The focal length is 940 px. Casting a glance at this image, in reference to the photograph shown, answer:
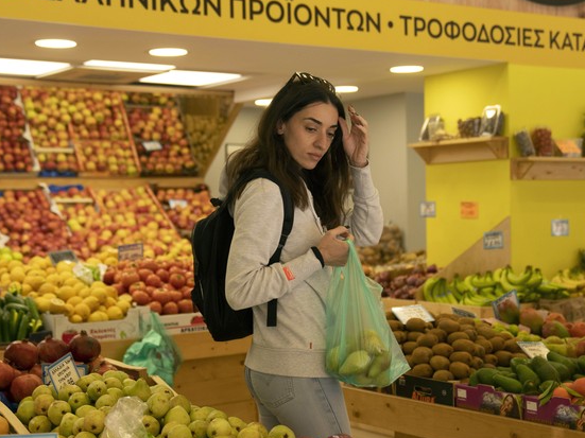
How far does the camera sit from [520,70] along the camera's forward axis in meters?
6.74

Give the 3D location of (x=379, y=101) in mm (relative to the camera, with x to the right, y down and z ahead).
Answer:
(898, -1214, 9674)

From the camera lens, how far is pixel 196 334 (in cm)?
529

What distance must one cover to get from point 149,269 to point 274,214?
3223 millimetres

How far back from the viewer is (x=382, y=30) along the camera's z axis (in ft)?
19.1

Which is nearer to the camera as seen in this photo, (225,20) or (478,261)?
(225,20)

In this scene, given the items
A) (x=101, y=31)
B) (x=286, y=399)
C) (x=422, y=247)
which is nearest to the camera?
(x=286, y=399)

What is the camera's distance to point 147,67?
21.5 ft

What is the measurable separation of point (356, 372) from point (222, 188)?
2.41 feet

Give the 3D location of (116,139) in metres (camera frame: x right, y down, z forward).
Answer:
(-1.50, -0.67, 7.98)

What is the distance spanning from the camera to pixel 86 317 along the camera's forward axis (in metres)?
5.12

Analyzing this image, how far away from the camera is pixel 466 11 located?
6300 mm

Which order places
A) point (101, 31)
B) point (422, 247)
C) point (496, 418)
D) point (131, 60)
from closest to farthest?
point (496, 418), point (101, 31), point (131, 60), point (422, 247)

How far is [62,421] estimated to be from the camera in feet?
8.80

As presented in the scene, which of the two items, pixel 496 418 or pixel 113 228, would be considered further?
pixel 113 228

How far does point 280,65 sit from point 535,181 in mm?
2132

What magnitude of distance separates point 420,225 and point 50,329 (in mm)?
5261

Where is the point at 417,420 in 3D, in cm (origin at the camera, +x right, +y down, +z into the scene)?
(53, 86, 395)

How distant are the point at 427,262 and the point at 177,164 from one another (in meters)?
2.32

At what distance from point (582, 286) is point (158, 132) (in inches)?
148

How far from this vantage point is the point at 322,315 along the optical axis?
2827mm

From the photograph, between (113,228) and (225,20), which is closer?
(225,20)

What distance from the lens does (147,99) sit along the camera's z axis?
8.11m
